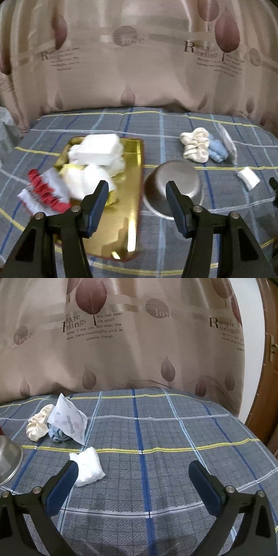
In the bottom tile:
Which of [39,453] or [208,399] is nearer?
[39,453]

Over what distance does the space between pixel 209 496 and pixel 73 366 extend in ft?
1.481

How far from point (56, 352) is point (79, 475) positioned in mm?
400

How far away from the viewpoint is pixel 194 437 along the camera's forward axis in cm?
25.9

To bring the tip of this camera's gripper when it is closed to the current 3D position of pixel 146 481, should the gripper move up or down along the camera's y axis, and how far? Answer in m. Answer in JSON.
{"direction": "down", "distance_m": 0.047}

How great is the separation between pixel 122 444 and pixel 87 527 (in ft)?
0.500

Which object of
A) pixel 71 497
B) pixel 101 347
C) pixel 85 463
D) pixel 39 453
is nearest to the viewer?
pixel 71 497

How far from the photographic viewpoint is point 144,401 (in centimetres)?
38.2

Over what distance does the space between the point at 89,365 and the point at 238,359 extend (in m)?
0.500

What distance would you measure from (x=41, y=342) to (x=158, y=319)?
15.96 inches

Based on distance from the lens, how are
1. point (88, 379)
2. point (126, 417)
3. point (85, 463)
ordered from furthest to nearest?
point (88, 379), point (126, 417), point (85, 463)

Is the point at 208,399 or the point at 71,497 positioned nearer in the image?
the point at 71,497

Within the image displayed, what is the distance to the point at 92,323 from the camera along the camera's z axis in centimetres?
28.9

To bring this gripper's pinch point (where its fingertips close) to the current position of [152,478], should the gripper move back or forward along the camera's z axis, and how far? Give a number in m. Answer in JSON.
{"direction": "forward", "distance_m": 0.045}

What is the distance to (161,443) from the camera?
241 mm

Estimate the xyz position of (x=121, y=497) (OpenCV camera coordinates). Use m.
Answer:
(-0.021, 0.100, 0.142)

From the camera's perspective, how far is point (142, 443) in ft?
0.788

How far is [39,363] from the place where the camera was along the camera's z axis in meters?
0.339

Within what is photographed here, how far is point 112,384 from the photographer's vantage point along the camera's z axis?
431mm

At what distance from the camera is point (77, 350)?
0.335 metres

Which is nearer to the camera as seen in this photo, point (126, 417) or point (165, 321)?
point (126, 417)

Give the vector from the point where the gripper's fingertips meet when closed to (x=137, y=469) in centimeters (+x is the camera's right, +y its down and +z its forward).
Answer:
(0.2, 3.5, 5.8)

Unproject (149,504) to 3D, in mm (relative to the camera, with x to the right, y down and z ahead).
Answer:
(14, 107, 135)

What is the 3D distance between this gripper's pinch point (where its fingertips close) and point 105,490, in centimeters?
6.8

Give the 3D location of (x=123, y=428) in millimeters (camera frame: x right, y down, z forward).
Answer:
(-33, 25, 274)

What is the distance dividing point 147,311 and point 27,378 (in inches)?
18.89

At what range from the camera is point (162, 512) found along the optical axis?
0.125 m
